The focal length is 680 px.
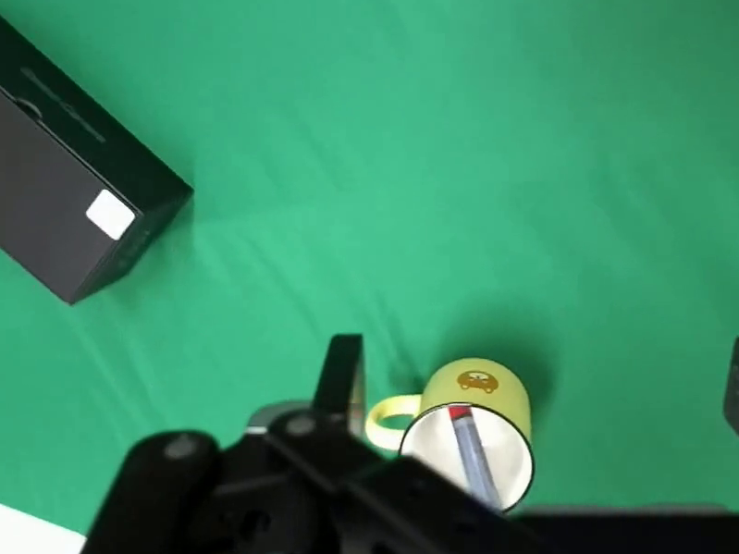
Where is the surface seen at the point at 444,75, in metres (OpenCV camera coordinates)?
(0.052, -0.140, 0.468)

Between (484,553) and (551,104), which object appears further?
(551,104)

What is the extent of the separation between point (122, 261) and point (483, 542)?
491 millimetres

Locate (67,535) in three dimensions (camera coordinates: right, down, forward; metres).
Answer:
(-0.302, 0.261, 0.709)

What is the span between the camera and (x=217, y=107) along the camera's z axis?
51.6 cm

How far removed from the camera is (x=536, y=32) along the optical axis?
1.458ft

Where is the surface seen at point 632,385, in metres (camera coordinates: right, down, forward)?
(0.204, 0.084, 0.512)

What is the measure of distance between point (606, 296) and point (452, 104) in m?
0.181

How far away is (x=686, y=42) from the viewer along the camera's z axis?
42.4 cm

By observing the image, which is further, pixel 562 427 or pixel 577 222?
pixel 562 427

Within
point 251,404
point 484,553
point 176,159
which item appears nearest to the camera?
point 484,553

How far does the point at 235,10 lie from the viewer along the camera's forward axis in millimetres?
489

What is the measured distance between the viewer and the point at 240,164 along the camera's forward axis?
52.6 cm

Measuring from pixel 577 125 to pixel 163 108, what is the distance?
30.6 centimetres

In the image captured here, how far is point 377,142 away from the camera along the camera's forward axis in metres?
0.495

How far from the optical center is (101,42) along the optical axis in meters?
0.520

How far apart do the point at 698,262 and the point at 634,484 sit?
0.641 ft

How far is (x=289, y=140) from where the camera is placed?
1.675 feet

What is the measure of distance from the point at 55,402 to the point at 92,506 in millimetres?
116

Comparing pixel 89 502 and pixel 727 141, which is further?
pixel 89 502

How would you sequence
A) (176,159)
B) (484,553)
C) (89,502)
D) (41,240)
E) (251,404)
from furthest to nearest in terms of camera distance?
1. (89,502)
2. (251,404)
3. (176,159)
4. (41,240)
5. (484,553)

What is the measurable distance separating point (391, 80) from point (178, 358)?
301 millimetres

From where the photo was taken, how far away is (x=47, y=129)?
471mm
